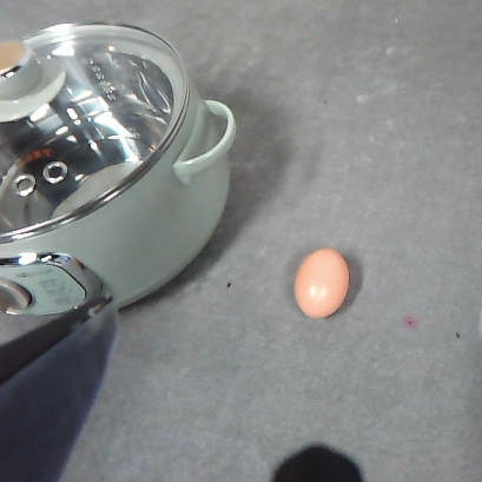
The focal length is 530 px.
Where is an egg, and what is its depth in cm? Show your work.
Location: (322, 282)
Edges: (321, 249), (321, 317)
Span in the image = 317 - 249 = 68 px
Real span: about 5.5 cm
Distance from the camera = focal length * real span / span in the image = 530 * 5.5 / 68 = 42.9 cm
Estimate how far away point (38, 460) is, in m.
0.10
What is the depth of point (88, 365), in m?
0.11
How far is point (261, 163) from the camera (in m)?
0.54
